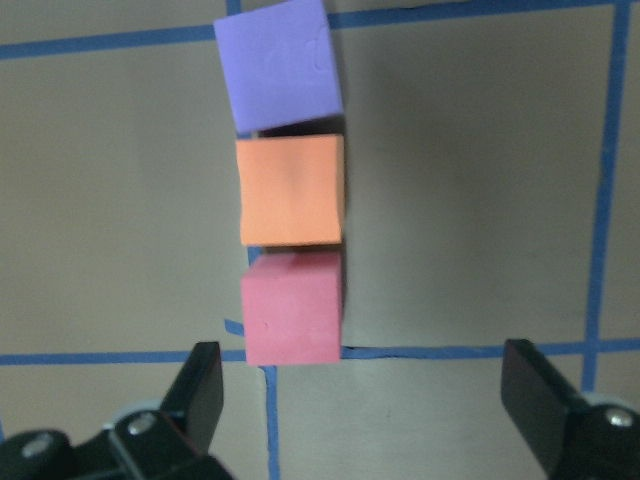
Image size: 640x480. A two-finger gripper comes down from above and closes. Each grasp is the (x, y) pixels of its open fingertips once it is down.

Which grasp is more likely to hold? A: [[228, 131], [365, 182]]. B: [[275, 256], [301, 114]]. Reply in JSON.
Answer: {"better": "A", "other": "blocked"}

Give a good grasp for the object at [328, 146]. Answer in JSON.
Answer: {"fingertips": [[236, 189], [357, 185]]}

